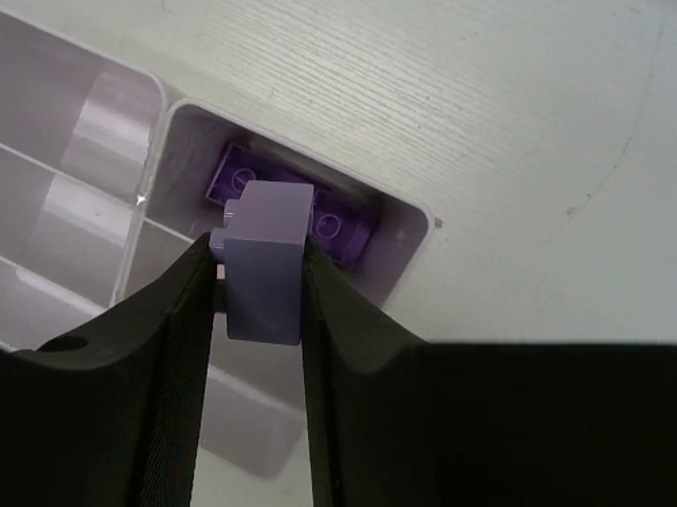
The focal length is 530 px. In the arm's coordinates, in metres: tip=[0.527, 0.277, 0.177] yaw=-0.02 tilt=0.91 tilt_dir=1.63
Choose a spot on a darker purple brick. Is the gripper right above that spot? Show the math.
Darker purple brick: at (338, 231)
Going straight down, the gripper lands at: (258, 248)
Gap right in the picture: about 0.022 m
Gap up in the picture: about -0.002 m
Picture right, in the arm's axes = (cos(yaw), sin(yaw)) = (cos(-0.02), sin(-0.02)) = (1.000, -0.020)
Picture up, in the arm's axes = (-sin(yaw), cos(yaw)) = (0.020, 1.000)
Move = gap right * picture right + gap up * picture up = 0.022 * (1.000, -0.020) + (-0.002) * (0.020, 1.000) = (0.022, -0.002) m
Goal = tip + move = (0.527, 0.277) + (0.022, -0.002) = (0.549, 0.275) m
Distance to move = sqrt(0.022^2 + (-0.002)^2) = 0.022 m
Lined up (within 0.02 m)? 0.022 >= 0.02, so no
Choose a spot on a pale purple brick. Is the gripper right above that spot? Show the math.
Pale purple brick: at (265, 250)
Going straight down, the gripper lands at: (258, 248)
Gap right in the picture: about 0.005 m
Gap up in the picture: about 0.001 m
Picture right, in the arm's axes = (cos(yaw), sin(yaw)) = (cos(-0.02), sin(-0.02)) = (1.000, -0.020)
Picture up, in the arm's axes = (-sin(yaw), cos(yaw)) = (0.020, 1.000)
Move = gap right * picture right + gap up * picture up = 0.005 * (1.000, -0.020) + 0.001 * (0.020, 1.000) = (0.005, 0.001) m
Goal = tip + move = (0.527, 0.277) + (0.005, 0.001) = (0.532, 0.278) m
Distance to move = sqrt(0.005^2 + 0.001^2) = 0.005 m
Lined up (within 0.02 m)? 0.005 < 0.02, so yes
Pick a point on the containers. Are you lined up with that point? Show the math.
Containers: at (37, 126)
Going straight down, the gripper lands at: (258, 248)
Gap right in the picture: about -0.132 m
Gap up in the picture: about 0.050 m
Picture right, in the arm's axes = (cos(yaw), sin(yaw)) = (cos(-0.02), sin(-0.02)) = (1.000, -0.020)
Picture up, in the arm's axes = (-sin(yaw), cos(yaw)) = (0.020, 1.000)
Move = gap right * picture right + gap up * picture up = -0.132 * (1.000, -0.020) + 0.050 * (0.020, 1.000) = (-0.131, 0.053) m
Goal = tip + move = (0.527, 0.277) + (-0.131, 0.053) = (0.396, 0.330) m
Distance to move = sqrt((-0.131)^2 + 0.053^2) = 0.141 m
Lined up (within 0.02 m)? 0.141 >= 0.02, so no
